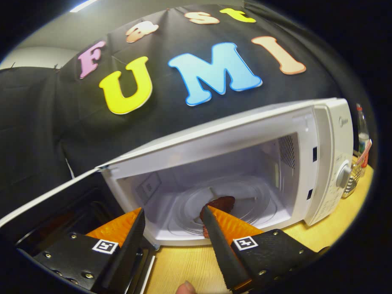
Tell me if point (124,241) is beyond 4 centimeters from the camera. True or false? True.
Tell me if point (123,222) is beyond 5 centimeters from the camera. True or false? True.
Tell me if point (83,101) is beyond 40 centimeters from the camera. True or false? True.
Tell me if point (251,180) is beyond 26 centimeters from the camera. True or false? True.
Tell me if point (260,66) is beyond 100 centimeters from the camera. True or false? False.
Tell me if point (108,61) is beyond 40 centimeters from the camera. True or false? True.
